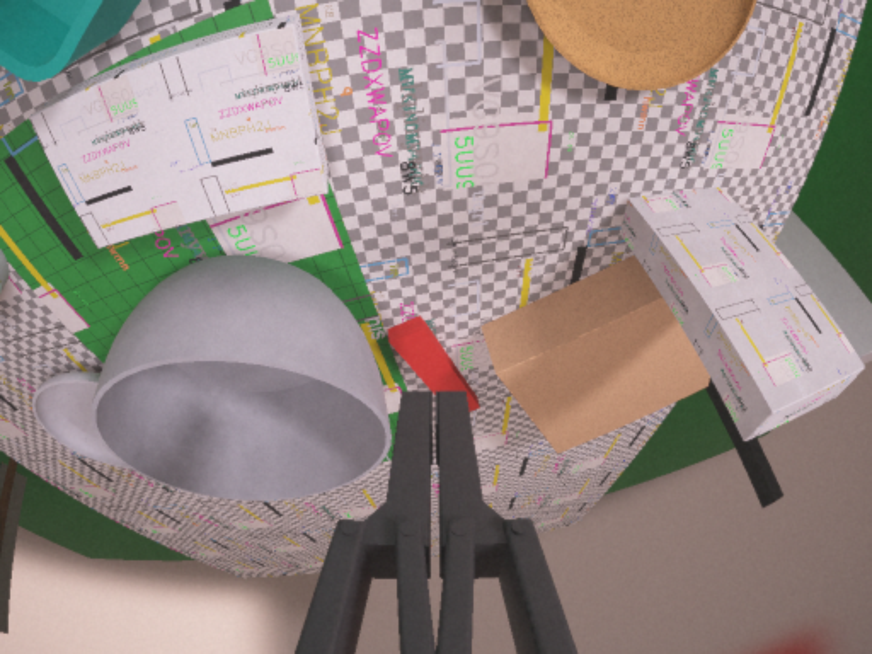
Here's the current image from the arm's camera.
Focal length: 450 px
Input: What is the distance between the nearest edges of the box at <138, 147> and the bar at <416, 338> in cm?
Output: 14.8 centimetres.
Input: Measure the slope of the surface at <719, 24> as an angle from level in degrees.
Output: 27 deg.
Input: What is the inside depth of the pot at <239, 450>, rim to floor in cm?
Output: 9.7 centimetres.
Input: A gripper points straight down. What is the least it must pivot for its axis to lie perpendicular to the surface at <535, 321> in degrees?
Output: 90 deg.
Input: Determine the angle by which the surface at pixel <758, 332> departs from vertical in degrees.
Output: 0 deg.
